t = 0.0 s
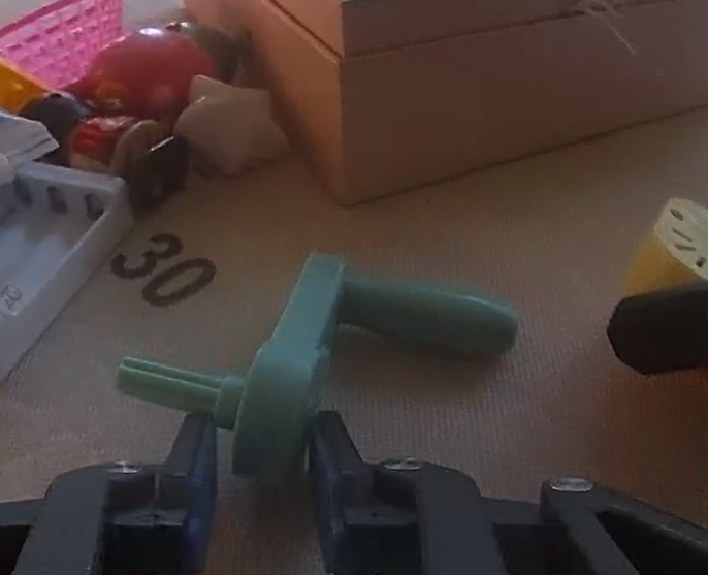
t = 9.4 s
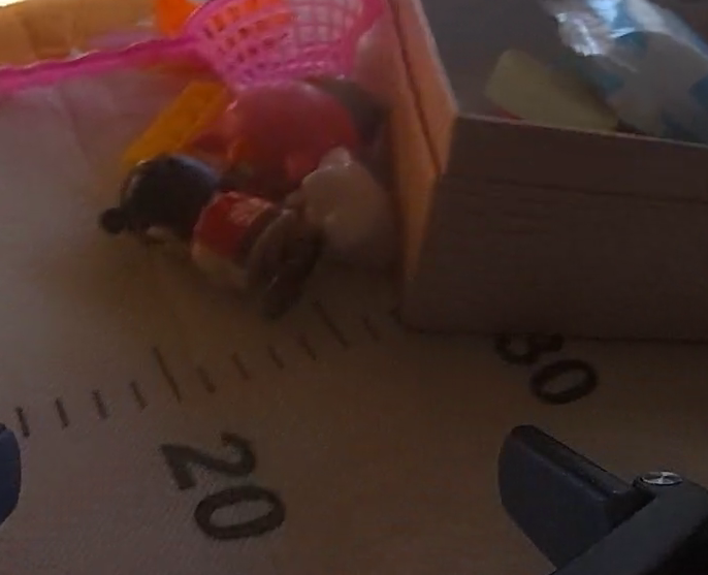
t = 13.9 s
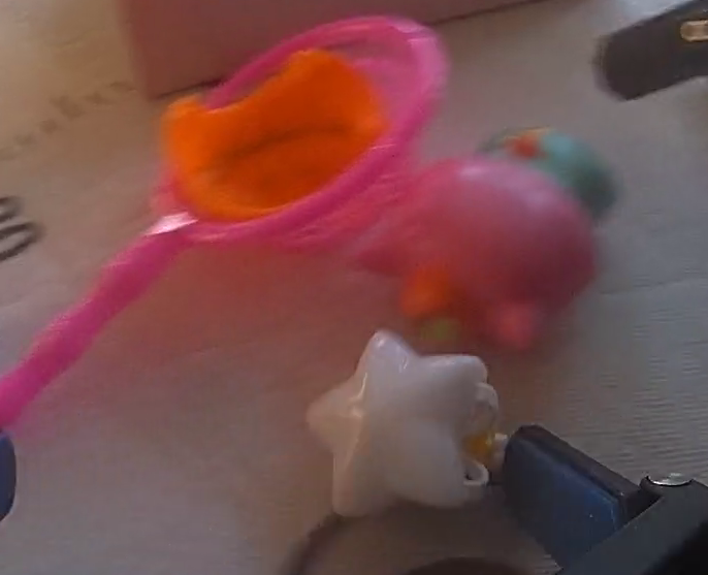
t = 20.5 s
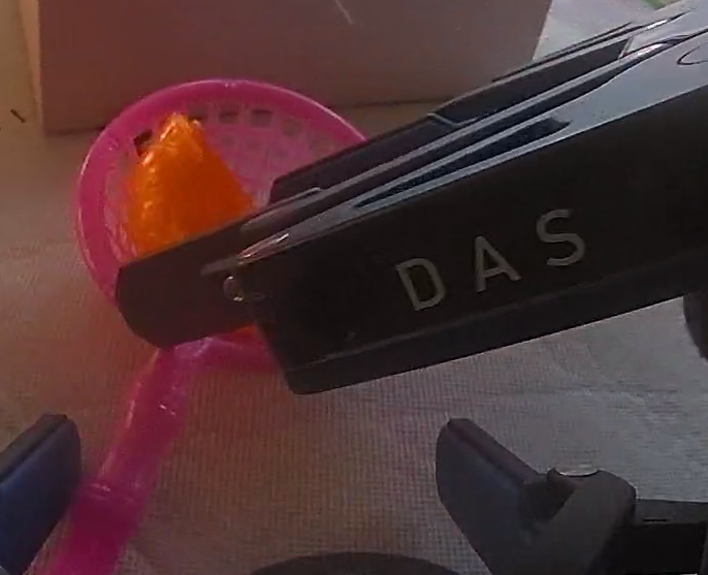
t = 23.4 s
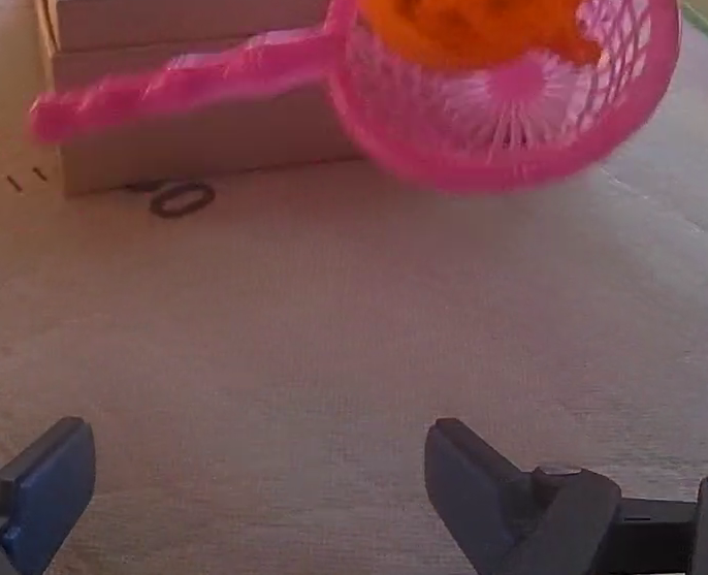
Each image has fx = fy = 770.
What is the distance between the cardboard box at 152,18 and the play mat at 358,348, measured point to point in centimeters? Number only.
11.0
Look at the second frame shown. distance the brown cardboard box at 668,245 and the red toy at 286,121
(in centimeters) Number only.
12.5
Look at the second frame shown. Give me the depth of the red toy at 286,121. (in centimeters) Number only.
24.5
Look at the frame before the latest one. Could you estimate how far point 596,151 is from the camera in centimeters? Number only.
6.5
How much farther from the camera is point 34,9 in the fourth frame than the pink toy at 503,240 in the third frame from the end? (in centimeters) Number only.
5.7
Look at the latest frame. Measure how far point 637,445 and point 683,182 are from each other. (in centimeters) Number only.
14.9
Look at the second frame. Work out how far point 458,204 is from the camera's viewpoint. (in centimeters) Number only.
18.9
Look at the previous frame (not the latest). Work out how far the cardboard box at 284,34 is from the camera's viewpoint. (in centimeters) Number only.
24.6
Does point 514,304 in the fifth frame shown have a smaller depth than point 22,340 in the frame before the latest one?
no
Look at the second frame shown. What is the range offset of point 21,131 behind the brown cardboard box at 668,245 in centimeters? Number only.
8.0
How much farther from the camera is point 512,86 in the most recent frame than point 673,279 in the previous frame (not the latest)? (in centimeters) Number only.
9.0
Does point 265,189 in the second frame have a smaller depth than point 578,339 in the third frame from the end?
no
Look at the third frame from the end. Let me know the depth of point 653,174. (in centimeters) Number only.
21.6
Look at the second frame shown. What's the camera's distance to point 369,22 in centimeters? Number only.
29.3
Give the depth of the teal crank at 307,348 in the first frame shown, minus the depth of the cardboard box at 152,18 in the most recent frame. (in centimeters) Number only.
-6.2
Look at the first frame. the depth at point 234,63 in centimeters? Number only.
29.3
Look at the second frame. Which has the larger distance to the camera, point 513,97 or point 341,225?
point 513,97
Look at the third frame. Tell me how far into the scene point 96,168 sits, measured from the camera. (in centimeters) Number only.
23.2
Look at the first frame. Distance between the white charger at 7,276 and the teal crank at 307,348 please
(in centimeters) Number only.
10.7
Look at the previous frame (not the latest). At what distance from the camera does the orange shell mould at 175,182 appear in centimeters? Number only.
15.8
